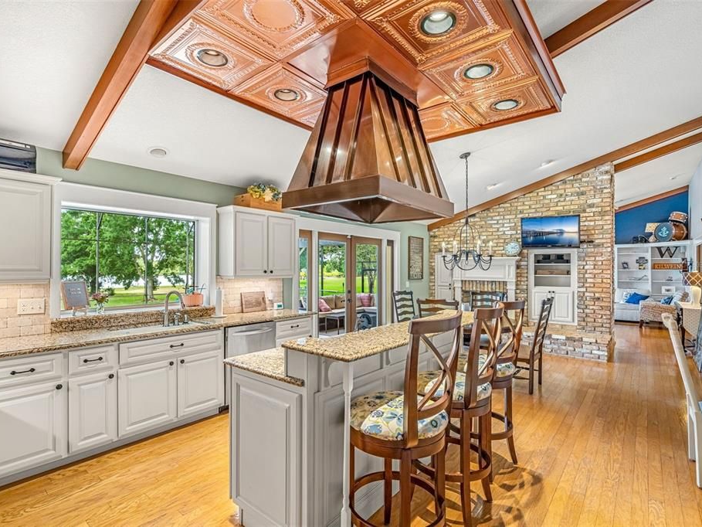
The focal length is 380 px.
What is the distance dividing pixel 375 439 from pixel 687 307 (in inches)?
234

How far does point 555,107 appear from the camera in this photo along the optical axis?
3.05m

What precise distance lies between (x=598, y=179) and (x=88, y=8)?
7459mm

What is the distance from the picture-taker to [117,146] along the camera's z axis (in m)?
3.34

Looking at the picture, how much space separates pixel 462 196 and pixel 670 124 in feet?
9.58

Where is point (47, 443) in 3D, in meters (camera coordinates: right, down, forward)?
(-2.13, 1.26, 2.63)

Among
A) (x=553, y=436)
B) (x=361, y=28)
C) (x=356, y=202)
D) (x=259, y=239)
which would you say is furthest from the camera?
(x=259, y=239)

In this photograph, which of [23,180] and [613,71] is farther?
[613,71]

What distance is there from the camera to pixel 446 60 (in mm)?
2413

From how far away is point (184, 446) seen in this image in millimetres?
3114

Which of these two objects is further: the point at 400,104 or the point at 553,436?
the point at 553,436

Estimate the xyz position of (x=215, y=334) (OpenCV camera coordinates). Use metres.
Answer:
(-1.32, 0.68, 3.68)

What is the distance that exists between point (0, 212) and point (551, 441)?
15.3 ft

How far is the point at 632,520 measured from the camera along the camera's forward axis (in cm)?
231

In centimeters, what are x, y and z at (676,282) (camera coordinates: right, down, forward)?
(804, 47, 977)

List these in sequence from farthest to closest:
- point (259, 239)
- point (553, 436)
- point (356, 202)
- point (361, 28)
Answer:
point (259, 239), point (553, 436), point (356, 202), point (361, 28)

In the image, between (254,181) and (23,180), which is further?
(254,181)

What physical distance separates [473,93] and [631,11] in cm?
120

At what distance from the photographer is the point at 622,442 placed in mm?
3309

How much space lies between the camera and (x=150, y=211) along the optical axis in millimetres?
3824

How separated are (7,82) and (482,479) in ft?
12.8

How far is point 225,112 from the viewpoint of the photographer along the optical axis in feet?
10.7

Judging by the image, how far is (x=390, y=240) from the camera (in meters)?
7.21
